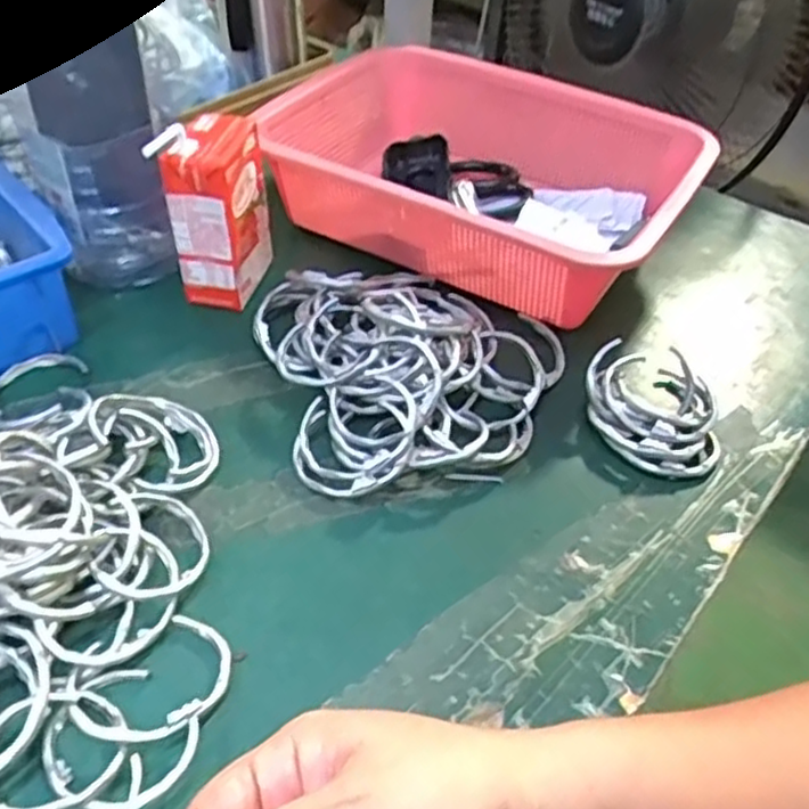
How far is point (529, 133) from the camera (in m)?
0.56
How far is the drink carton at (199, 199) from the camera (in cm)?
52.6
